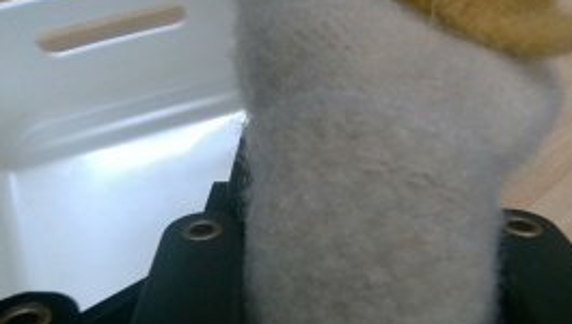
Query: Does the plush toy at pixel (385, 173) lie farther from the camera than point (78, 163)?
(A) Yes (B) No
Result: (B) No
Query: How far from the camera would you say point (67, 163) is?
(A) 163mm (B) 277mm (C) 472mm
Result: (B) 277mm
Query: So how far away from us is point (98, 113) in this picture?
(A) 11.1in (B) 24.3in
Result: (A) 11.1in
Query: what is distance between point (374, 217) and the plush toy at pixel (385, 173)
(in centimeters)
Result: 0.7cm
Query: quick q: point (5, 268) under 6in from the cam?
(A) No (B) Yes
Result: (A) No
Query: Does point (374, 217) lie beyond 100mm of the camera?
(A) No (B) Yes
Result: (A) No
